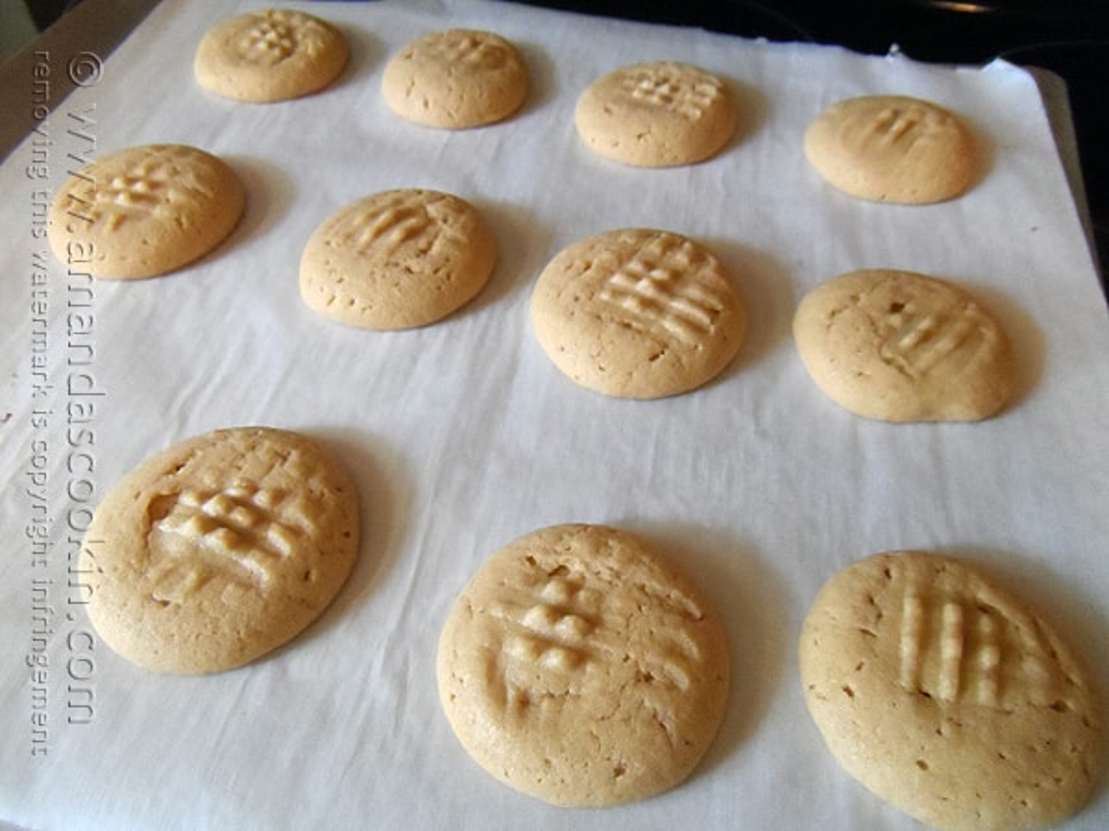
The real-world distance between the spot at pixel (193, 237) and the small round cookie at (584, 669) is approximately 18.0 centimetres.
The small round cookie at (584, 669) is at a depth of 24.6 centimetres.
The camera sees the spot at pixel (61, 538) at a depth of 27.6 centimetres.
